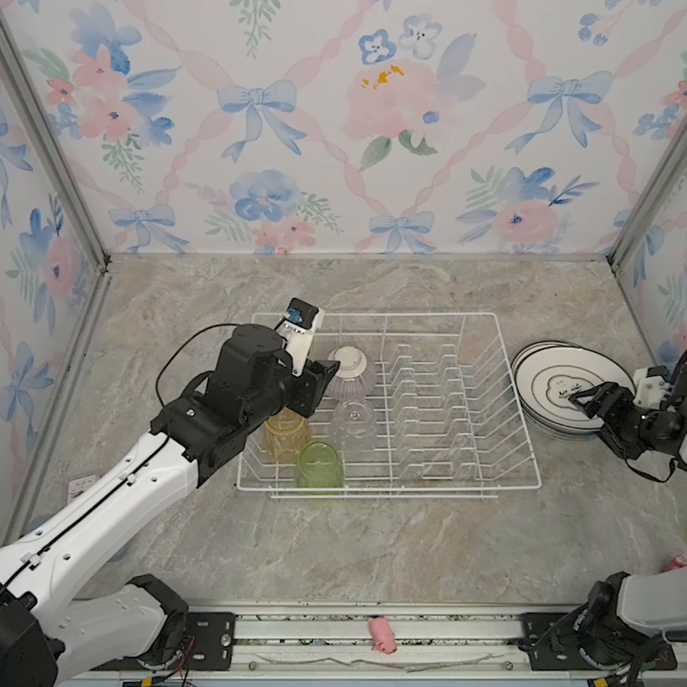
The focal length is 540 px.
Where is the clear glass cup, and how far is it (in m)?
(354, 421), 0.854 m
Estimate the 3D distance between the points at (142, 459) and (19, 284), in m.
0.615
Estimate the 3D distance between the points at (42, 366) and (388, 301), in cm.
69.7
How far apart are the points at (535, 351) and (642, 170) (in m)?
0.436
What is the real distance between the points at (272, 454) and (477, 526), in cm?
34.7
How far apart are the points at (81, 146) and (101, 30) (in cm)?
23.4
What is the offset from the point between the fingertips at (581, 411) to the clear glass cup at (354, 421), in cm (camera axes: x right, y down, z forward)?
-39.0, 0.4, -6.6
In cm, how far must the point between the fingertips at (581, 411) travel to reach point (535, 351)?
14.6
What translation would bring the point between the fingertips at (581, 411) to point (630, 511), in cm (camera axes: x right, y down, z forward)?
5.8, 15.3, -4.6
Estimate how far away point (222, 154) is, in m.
1.063
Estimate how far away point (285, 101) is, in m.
0.985
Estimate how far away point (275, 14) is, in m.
0.874
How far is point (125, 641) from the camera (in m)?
0.596
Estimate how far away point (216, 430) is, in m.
0.556
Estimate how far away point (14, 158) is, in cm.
94.4
